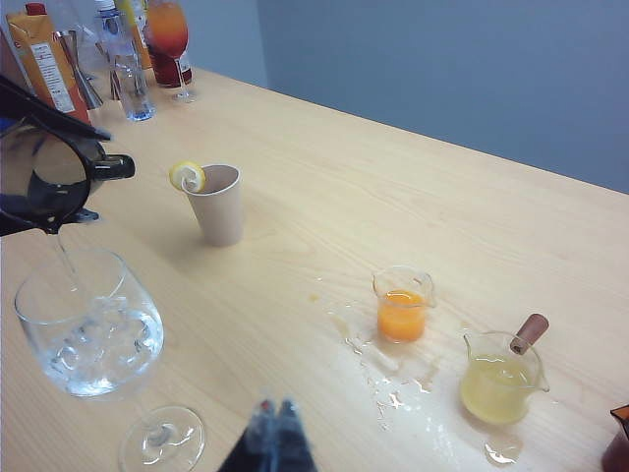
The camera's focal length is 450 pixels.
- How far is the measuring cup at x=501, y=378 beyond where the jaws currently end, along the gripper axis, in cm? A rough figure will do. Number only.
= 22
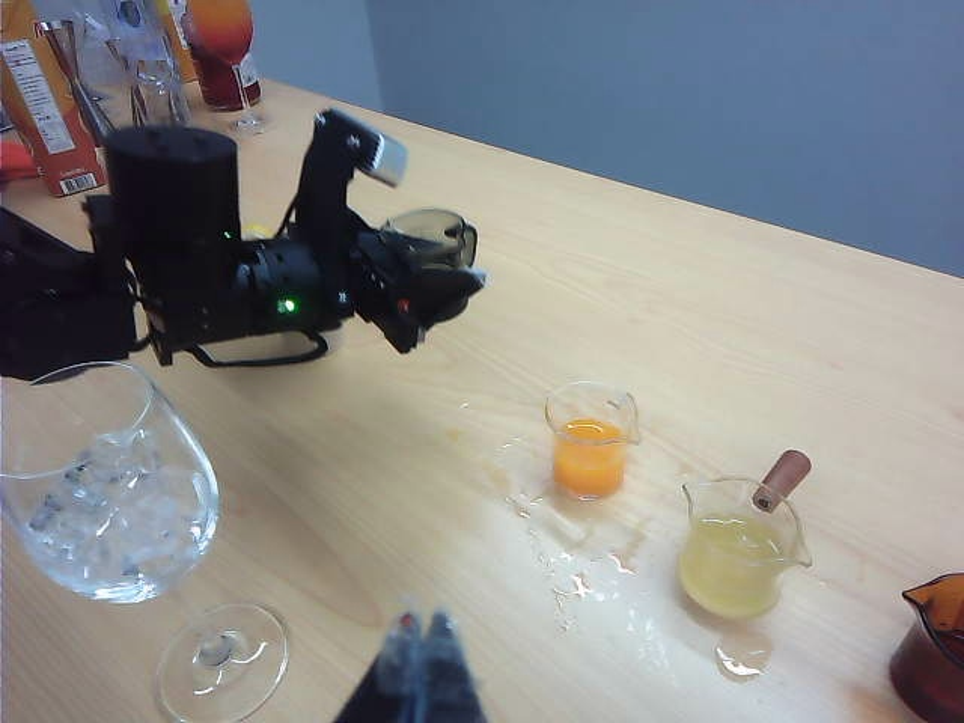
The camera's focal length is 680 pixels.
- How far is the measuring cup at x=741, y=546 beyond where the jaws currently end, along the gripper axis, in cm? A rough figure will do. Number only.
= 24
